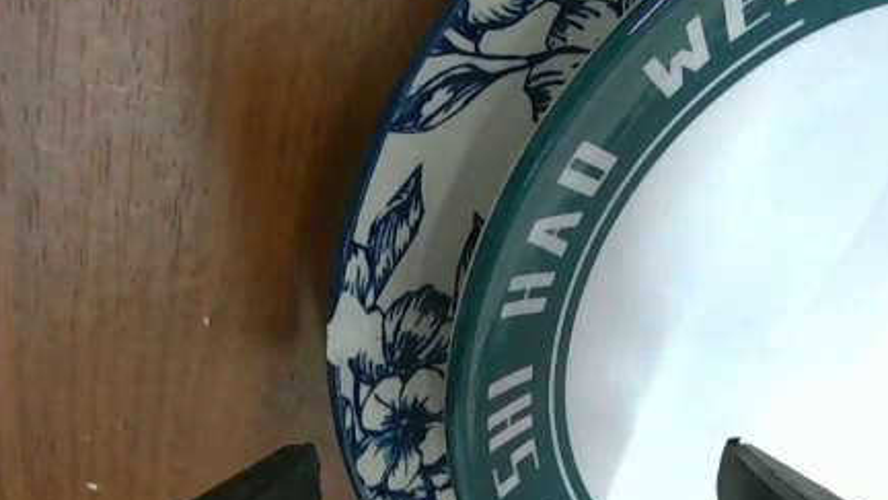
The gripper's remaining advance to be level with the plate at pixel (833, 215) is 4.8 cm.
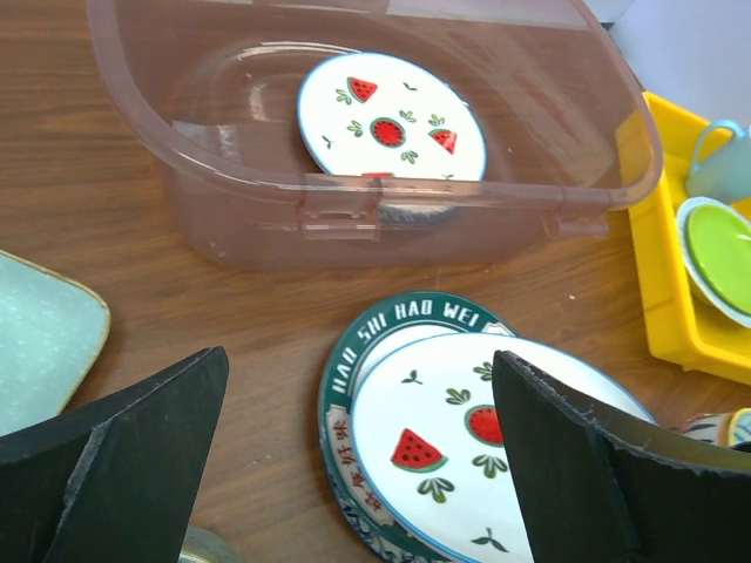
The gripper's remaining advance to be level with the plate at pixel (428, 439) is 4.4 cm.
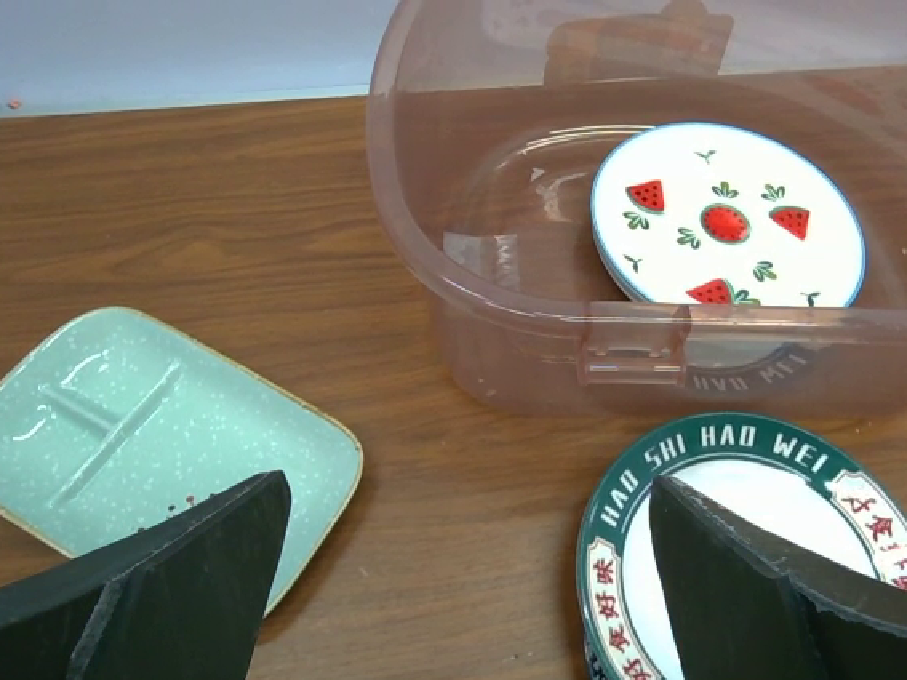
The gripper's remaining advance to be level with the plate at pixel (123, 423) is 15.1 cm.
